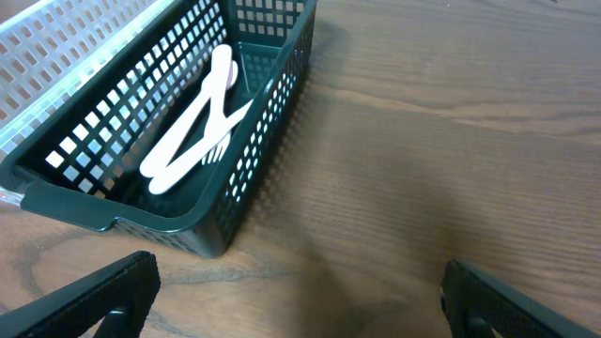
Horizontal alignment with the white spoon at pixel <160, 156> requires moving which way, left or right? left
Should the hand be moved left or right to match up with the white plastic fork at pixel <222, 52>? left
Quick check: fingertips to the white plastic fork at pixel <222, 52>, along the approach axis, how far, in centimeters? 28.9
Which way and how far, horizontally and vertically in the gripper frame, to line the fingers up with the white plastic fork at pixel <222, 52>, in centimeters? 8.7 left, 4.8 up
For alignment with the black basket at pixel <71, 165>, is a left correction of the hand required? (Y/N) Y
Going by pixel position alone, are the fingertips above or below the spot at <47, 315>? above
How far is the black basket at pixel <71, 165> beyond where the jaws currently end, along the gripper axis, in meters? 0.117
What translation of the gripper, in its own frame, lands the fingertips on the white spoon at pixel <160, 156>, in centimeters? 12.4 left, 3.2 down, 17.7 forward
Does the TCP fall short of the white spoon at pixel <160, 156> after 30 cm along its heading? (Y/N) N
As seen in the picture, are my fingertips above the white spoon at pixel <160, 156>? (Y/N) N
